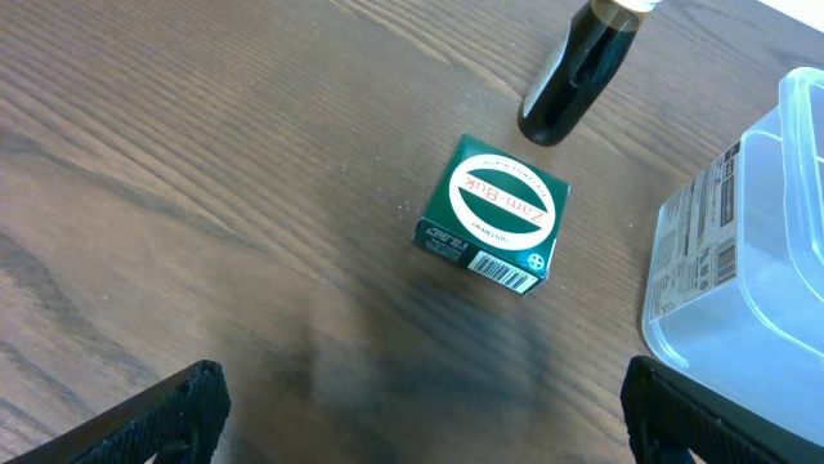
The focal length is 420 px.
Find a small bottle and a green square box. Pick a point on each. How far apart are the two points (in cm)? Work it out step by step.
Small bottle: pixel (582, 65), depth ≈ 21.8 cm
Green square box: pixel (487, 226), depth ≈ 19.8 cm
Gap in the image plane ≈ 10.0 cm
Depth gap = 21.8 - 19.8 = 2.0 cm
Total distance = √(gap in the image plane² + depth gap²) = √(10.0² + 2.0²) = 10.2 cm
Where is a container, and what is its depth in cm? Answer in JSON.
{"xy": [734, 303], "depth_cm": 15.7}
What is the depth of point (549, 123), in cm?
25.3
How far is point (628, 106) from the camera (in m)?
0.311
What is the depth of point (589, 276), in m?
0.228
